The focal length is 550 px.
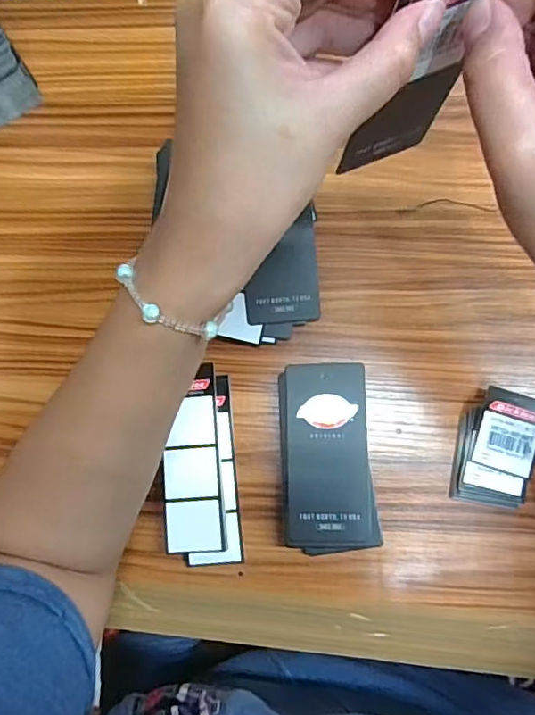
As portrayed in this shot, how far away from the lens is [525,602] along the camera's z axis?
1.105 ft

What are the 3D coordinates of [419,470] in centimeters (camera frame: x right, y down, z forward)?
(9.8, 7.4, 35.4)

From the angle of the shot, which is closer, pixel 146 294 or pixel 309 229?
pixel 146 294

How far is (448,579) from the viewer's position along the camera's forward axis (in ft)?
1.114

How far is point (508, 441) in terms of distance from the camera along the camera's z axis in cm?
34.0

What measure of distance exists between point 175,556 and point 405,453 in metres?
0.165

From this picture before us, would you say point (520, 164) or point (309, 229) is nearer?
point (520, 164)

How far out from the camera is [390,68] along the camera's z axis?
183 mm

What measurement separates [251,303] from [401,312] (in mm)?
102

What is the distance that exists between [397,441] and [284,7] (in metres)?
0.261

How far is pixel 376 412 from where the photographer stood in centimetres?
36.1

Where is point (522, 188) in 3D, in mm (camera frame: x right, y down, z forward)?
(81, -53, 179)

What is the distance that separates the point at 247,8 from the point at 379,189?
0.780 ft

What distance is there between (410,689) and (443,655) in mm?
50

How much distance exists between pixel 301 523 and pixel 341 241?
18.9 cm

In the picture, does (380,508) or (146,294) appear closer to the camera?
(146,294)

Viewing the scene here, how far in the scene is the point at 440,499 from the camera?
1.147ft

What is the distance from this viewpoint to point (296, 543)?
332mm

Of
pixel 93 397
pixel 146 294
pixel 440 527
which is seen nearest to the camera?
pixel 146 294

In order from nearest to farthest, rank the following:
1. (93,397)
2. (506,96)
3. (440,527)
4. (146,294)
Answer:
(506,96), (146,294), (93,397), (440,527)

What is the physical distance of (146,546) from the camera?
35.4 centimetres

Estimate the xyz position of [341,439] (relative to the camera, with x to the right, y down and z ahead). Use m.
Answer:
(0.045, 0.052, 0.338)

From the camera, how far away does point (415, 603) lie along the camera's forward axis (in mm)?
339
